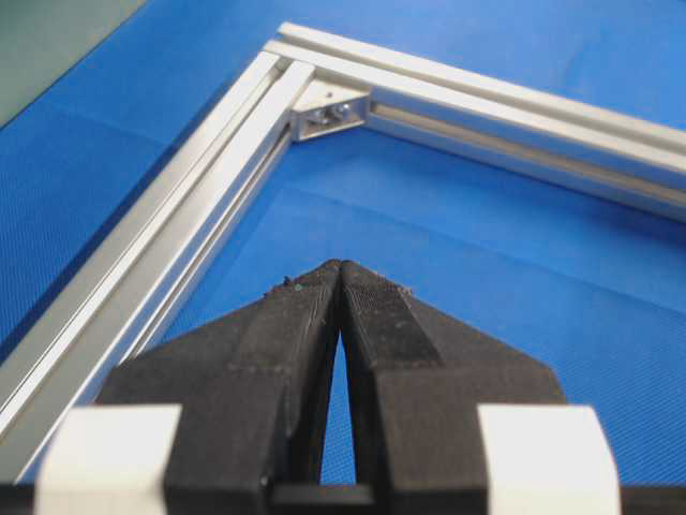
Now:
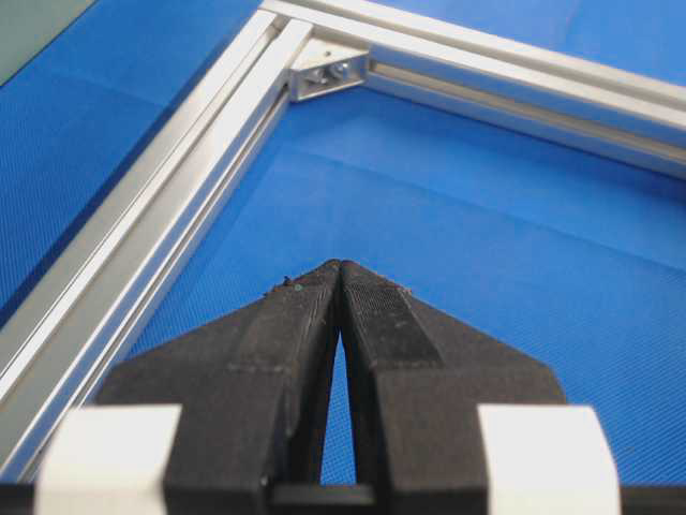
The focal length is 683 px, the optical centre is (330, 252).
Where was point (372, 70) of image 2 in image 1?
[373, 111]
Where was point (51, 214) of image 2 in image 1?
[52, 250]
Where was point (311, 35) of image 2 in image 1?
[313, 77]
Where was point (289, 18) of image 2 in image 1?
[292, 60]
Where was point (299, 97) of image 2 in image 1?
[300, 137]
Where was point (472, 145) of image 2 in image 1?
[471, 186]
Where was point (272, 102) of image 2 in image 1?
[274, 143]
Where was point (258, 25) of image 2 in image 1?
[261, 67]
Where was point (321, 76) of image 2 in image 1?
[322, 117]
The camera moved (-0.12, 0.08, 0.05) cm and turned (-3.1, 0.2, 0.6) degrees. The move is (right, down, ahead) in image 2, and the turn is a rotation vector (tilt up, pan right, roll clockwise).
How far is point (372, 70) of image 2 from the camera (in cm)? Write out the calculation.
Same point in image 1: (373, 111)
Lens distortion: small
With the camera's turn undone = (373, 111) rotated by (3.1, -0.2, -0.6) degrees = (369, 72)
Parallax in x = 369 − 372 = -3 px, too small to triangulate
Depth ≈ 34.6 cm
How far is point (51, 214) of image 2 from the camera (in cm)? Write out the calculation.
Same point in image 1: (52, 250)
Lens distortion: small
With the camera's turn undone = (52, 250) rotated by (3.1, -0.2, -0.6) degrees = (49, 216)
Parallax in x = 49 − 51 = -2 px, too small to triangulate
Depth ≈ 29.0 cm
